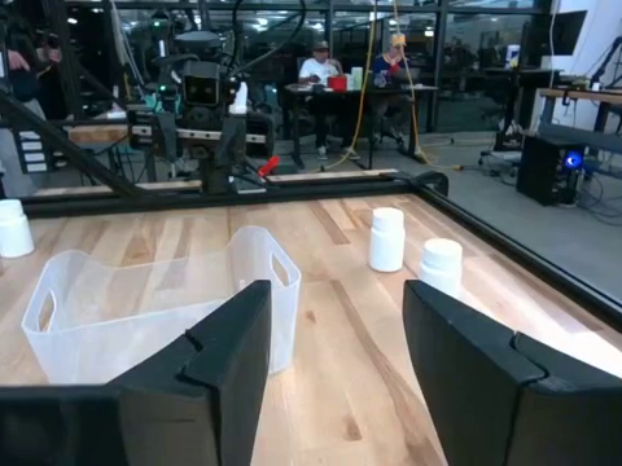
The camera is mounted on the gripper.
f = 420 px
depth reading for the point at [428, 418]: 0.30 m
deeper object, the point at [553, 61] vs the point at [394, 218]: The point at [553, 61]
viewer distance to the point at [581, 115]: 3.35 m
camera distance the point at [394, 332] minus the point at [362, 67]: -3.67 m
